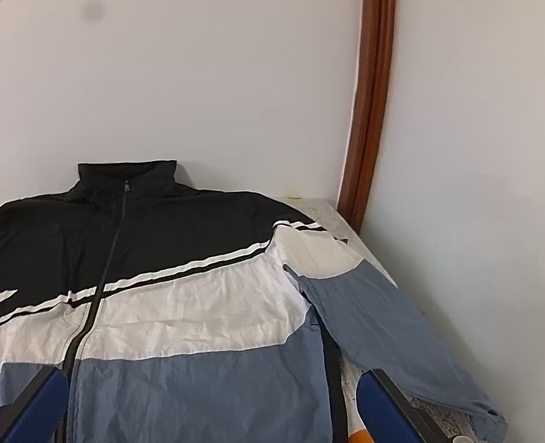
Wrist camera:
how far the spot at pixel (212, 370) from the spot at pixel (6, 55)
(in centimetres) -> 67.7cm
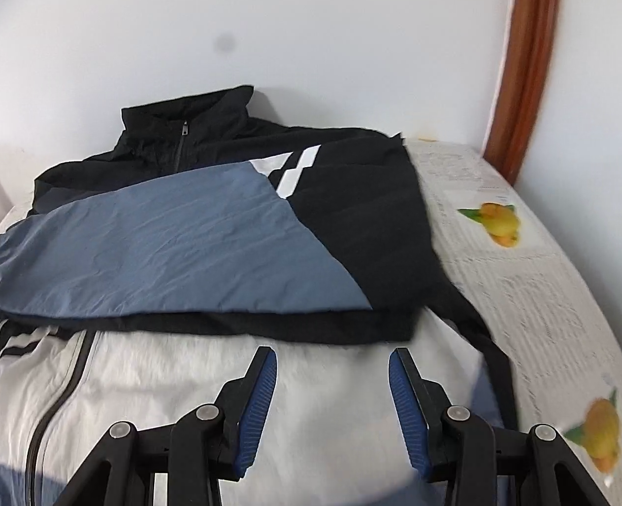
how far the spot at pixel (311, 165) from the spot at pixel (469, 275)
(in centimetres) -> 20.2cm
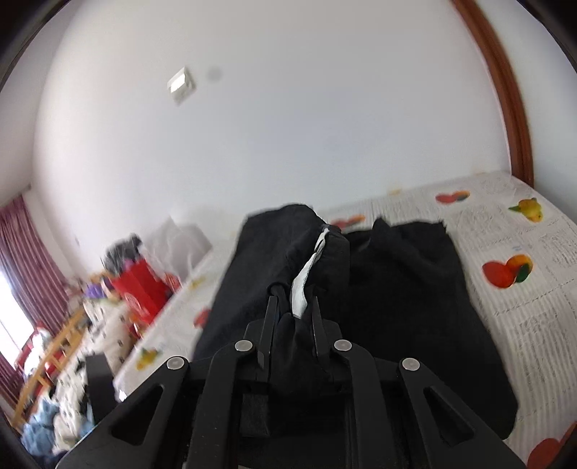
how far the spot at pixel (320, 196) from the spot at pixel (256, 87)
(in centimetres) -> 32.1cm
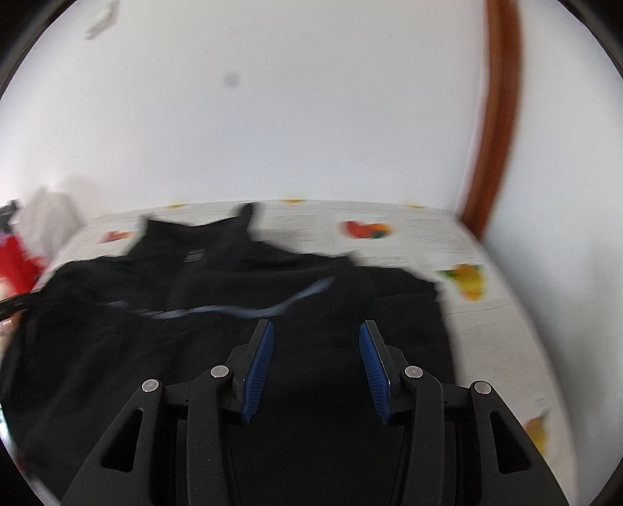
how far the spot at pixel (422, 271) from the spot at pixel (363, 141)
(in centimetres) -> 23.9cm
